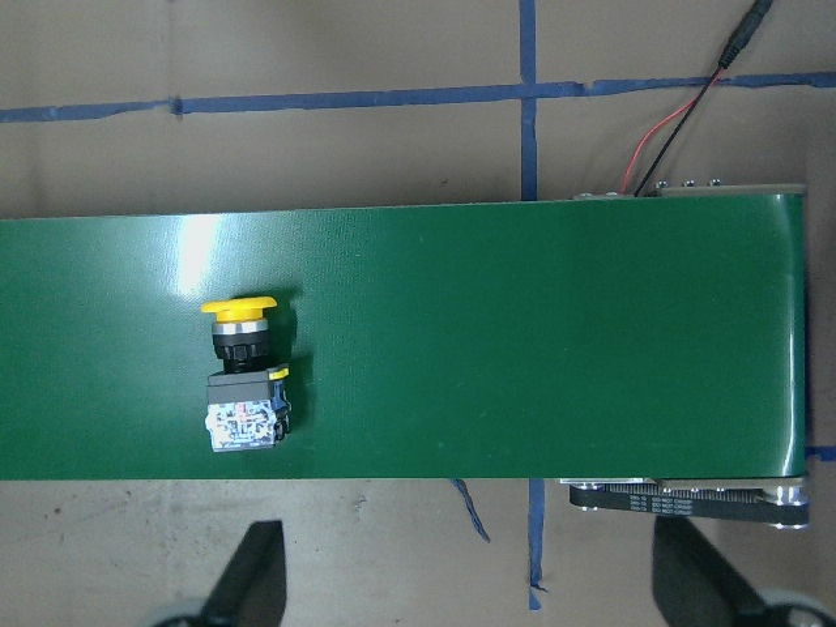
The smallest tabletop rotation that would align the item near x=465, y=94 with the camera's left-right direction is 1°.
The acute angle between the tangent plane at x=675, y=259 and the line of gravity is 89°.
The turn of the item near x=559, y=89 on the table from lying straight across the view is 1°.
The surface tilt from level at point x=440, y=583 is 0°.
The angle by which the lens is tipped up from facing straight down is 4°.
